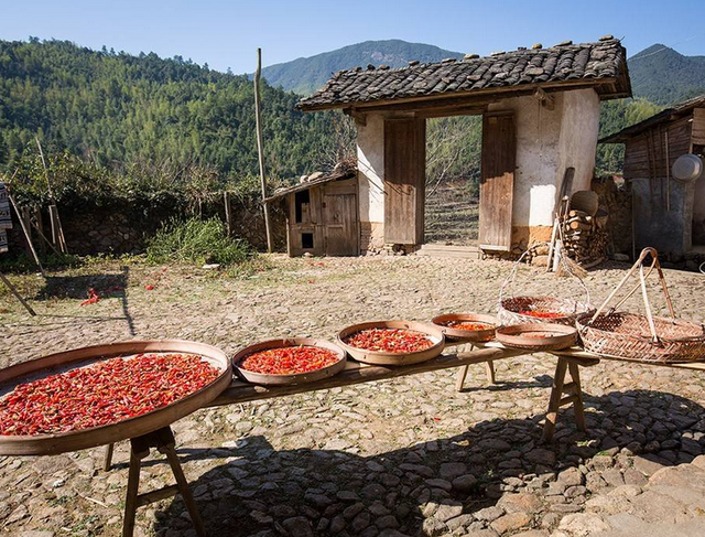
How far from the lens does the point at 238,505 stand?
8.61 feet

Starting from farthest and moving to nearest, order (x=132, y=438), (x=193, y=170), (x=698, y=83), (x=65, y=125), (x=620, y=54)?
(x=698, y=83), (x=65, y=125), (x=193, y=170), (x=620, y=54), (x=132, y=438)

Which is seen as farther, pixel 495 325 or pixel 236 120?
pixel 236 120

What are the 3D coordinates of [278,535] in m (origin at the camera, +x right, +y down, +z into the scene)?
(-0.38, 1.36, 2.38)

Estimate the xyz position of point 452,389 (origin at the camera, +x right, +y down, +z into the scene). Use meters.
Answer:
(0.88, 1.07, 4.11)

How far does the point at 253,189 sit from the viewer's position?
14000 mm

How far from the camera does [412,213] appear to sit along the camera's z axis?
35.3 ft

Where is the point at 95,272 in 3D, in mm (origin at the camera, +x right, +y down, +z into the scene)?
(-5697, 98, 10312)

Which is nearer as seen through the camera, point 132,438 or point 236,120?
point 132,438

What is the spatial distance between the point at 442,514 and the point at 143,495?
154cm

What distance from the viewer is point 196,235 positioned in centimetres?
1223

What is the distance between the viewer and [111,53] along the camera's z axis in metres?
68.6

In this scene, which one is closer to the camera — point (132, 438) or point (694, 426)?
point (132, 438)

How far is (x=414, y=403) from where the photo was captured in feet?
12.7

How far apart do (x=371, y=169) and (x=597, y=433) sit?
869cm

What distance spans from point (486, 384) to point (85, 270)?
32.0 ft

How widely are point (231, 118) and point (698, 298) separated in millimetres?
36176

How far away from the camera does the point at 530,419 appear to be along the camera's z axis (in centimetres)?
353

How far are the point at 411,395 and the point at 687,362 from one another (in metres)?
2.04

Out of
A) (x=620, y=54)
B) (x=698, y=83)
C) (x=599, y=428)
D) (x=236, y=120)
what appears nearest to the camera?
(x=599, y=428)

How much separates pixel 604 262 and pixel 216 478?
9463 millimetres

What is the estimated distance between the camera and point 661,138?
1055 cm

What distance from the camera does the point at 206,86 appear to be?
50906 millimetres
